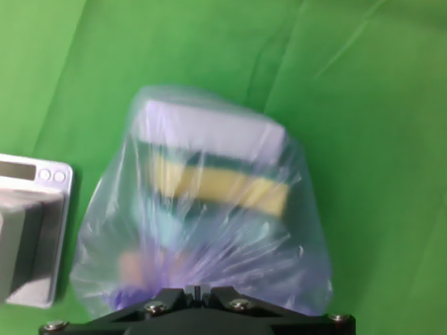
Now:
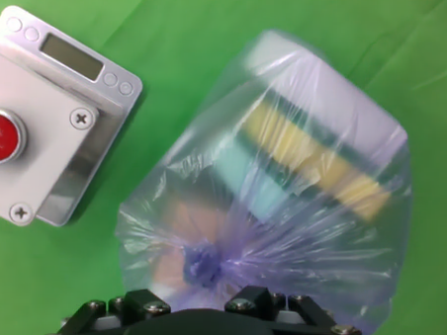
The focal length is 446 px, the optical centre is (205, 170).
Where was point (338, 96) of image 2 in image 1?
[191, 122]
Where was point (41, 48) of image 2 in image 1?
out of view
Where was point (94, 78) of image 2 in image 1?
[33, 178]
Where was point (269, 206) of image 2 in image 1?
[170, 234]
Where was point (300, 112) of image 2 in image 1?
[161, 148]
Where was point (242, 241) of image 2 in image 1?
[163, 270]
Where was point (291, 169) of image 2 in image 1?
[172, 195]
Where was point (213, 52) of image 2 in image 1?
[123, 119]
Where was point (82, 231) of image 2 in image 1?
[71, 305]
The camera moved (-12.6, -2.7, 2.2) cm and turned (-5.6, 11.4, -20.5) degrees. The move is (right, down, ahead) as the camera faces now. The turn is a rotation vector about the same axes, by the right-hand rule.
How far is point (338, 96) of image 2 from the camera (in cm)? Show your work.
Match in image 1: (191, 122)
Lens distortion: small
Without the rotation = (191, 122) rotated by (5.6, -11.4, 20.5) degrees = (128, 58)
Shift in x = 128 - 338 = -210 px
Pixels from centre = 128 - 205 = -77 px
Depth = (focal length · move right - pixels from centre · move ahead) / shift = (446 · (-12.6) - (-77) · 2.2) / (-210) = (-5619.6 - (-169.4)) / (-210) = -5450.2 / (-210) = 26.0 cm
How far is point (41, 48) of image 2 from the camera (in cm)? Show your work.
Match in image 1: out of view, so can't triangulate
Depth by eye ≈ 31.4 cm
